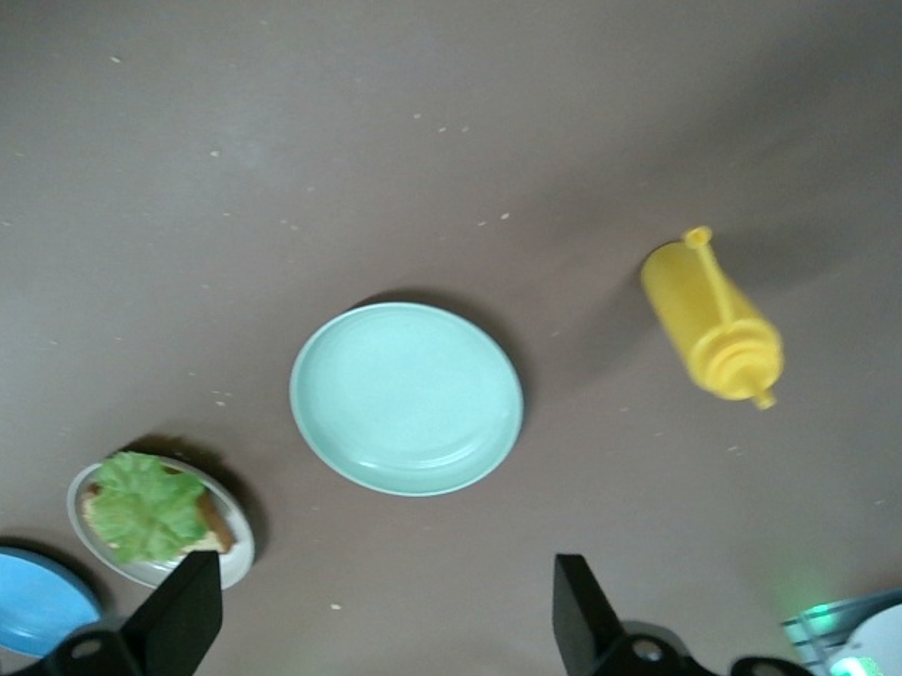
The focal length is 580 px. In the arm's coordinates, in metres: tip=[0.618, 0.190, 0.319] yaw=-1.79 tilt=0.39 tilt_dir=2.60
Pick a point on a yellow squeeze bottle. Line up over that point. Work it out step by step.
Yellow squeeze bottle: pixel (726, 344)
Going straight down, the gripper lands at: (464, 245)
Offset right in the picture: about 0.150 m
Offset up in the picture: about -0.008 m
Picture right, in the arm's axes = (cos(yaw), sin(yaw)) = (cos(-1.79), sin(-1.79)) = (-0.217, -0.976)
Picture up, in the arm's axes = (-sin(yaw), cos(yaw)) = (0.976, -0.217)
Move = offset right * picture right + offset up * picture up = 0.150 * (-0.217, -0.976) + (-0.008) * (0.976, -0.217) = (-0.040, -0.145) m
Target = tip + move = (0.618, 0.190) + (-0.040, -0.145) = (0.578, 0.045) m
Length of the move = sqrt((-0.040)^2 + (-0.145)^2) = 0.150 m
Already lined up (within 0.02 m)? 0.150 >= 0.02, so no
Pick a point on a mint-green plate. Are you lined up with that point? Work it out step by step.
Mint-green plate: pixel (406, 399)
Going straight down, the gripper lands at: (464, 245)
Offset right in the picture: about -0.049 m
Offset up in the picture: about -0.143 m
Picture right, in the arm's axes = (cos(yaw), sin(yaw)) = (cos(-1.79), sin(-1.79)) = (-0.217, -0.976)
Picture up, in the arm's axes = (-sin(yaw), cos(yaw)) = (0.976, -0.217)
Move = offset right * picture right + offset up * picture up = -0.049 * (-0.217, -0.976) + (-0.143) * (0.976, -0.217) = (-0.129, 0.079) m
Target = tip + move = (0.618, 0.190) + (-0.129, 0.079) = (0.489, 0.269) m
Length of the move = sqrt((-0.129)^2 + 0.079^2) = 0.151 m
Lined up (within 0.02 m)? 0.151 >= 0.02, so no
